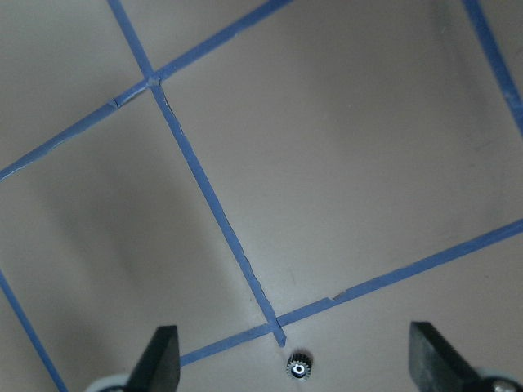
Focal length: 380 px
Could you work out the full three-part move from my fingertips to the small dark bearing gear? I need it in inches. A rough figure will do.
1 inch to the right; 4 inches down; 7 inches forward.
